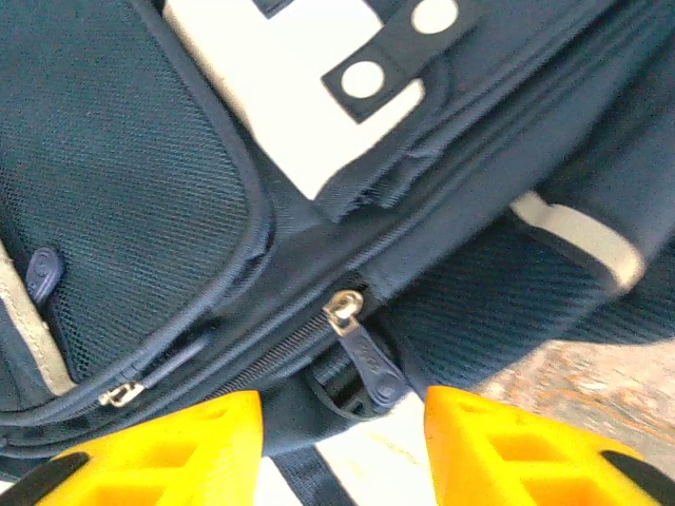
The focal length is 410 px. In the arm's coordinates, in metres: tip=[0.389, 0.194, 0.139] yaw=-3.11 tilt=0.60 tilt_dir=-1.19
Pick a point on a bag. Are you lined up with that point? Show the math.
Bag: pixel (327, 206)
Where the gripper would land, going straight down: (376, 372)
Offset right in the image ≈ -0.014 m
Offset up in the image ≈ 0.057 m
Image right, in the arm's axes = (cos(yaw), sin(yaw)) = (cos(-3.11), sin(-3.11)) = (-1.000, -0.032)
Image up, in the arm's axes = (-sin(yaw), cos(yaw)) = (0.032, -1.000)
Move = offset right · image right + offset up · image up = -0.014 · (-1.000, -0.032) + 0.057 · (0.032, -1.000) = (0.016, -0.057) m
Target = tip + move = (0.389, 0.194) + (0.016, -0.057) = (0.405, 0.137) m
Distance to move = √(0.016² + (-0.057)²) = 0.059 m
Lined up (within 0.02 m)? 0.059 ≥ 0.02, so no
